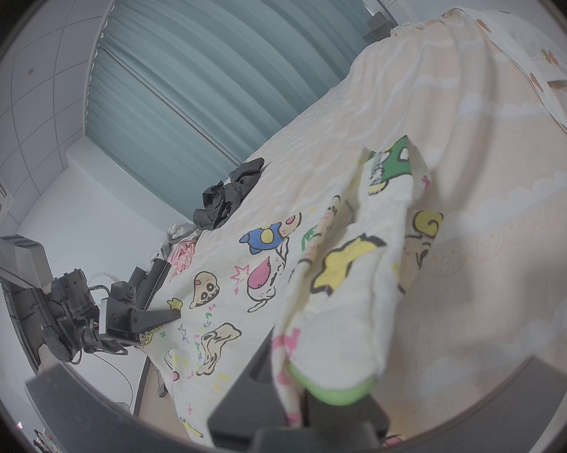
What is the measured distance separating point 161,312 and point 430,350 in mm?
248

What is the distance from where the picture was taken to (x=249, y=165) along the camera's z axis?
0.623m

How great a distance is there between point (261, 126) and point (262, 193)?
1.237 meters

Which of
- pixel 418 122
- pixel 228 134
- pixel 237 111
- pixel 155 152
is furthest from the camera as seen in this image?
pixel 155 152

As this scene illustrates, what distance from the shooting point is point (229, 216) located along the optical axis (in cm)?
56.0

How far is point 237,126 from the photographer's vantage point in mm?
1418

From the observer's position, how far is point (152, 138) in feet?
5.224

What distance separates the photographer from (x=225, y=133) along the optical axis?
1490 millimetres

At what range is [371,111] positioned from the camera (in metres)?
0.219

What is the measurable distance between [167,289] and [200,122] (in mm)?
1795

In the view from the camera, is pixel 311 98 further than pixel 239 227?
Yes

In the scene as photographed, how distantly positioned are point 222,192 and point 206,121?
4.328ft

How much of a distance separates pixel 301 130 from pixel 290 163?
30.4cm

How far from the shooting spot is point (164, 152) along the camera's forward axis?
68.19 inches

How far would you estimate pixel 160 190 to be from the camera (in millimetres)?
2255

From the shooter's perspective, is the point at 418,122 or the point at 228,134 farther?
the point at 228,134

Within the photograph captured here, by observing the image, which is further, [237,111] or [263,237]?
[237,111]

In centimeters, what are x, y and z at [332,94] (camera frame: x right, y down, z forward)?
(23.6, -66.6, 69.8)

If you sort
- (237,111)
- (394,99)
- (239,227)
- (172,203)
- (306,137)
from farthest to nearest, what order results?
(172,203), (237,111), (306,137), (239,227), (394,99)

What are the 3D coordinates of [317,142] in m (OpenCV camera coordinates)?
(0.080, -0.203, 0.378)

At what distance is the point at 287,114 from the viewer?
1.258m

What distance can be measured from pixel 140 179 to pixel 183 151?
1.190 m

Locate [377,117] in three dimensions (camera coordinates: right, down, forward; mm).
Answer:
(136, -161, 201)
